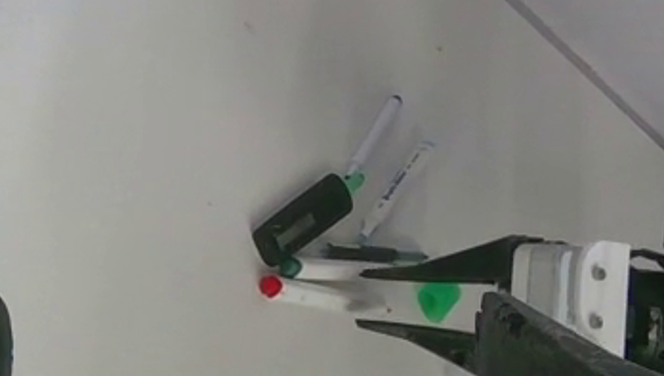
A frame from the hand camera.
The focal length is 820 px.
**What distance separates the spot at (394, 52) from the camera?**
590 mm

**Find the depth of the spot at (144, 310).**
396 mm

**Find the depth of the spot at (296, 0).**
521 mm

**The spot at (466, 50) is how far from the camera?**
666 mm

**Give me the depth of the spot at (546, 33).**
794 mm

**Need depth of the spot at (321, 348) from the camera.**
486 mm

